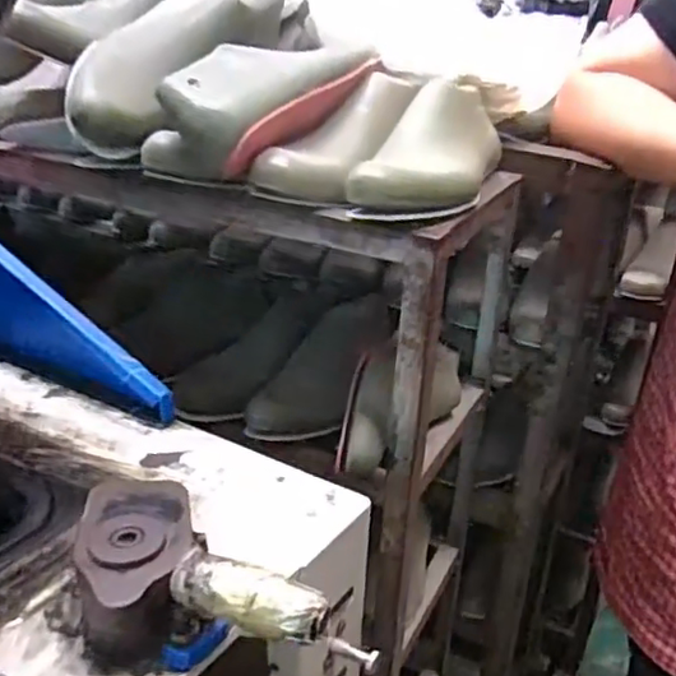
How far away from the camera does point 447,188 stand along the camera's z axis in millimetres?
634

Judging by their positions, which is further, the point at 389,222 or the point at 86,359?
the point at 86,359

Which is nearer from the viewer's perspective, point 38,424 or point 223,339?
point 38,424

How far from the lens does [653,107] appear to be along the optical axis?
735mm

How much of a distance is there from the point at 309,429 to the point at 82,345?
0.22m

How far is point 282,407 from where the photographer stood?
754 mm

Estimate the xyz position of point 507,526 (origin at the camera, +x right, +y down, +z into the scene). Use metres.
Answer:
(0.218, 0.243, 0.938)

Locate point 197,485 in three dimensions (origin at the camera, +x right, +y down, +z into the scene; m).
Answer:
(-0.112, 0.120, 0.613)

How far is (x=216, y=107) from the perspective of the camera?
611 millimetres

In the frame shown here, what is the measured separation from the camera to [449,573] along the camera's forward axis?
38.32 inches

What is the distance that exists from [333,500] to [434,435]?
190mm

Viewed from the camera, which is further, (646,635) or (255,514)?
(646,635)

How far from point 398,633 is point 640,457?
391 mm

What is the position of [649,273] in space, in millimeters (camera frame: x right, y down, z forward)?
(455, -93, 1071)

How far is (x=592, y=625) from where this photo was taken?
56.66 inches

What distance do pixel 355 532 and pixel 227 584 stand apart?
0.20 m

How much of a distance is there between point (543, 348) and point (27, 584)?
0.56m

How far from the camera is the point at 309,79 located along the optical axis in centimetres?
66.1

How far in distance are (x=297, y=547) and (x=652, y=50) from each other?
1.972 ft

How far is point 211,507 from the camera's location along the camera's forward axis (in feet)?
1.93

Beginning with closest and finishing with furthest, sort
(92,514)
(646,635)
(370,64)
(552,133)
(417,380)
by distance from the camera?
(92,514) < (417,380) < (370,64) < (552,133) < (646,635)

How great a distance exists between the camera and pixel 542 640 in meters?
1.38

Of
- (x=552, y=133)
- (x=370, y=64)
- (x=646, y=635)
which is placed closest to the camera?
(x=370, y=64)
